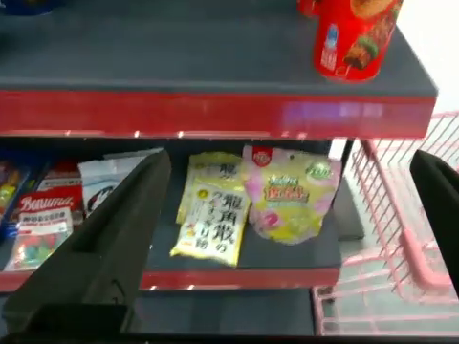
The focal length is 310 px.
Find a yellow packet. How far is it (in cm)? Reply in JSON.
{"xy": [216, 215], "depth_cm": 64.6}
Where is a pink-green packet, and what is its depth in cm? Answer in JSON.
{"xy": [290, 196], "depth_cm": 56.0}
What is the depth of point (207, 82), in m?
0.281
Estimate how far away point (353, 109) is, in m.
0.291
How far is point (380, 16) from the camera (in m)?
0.242
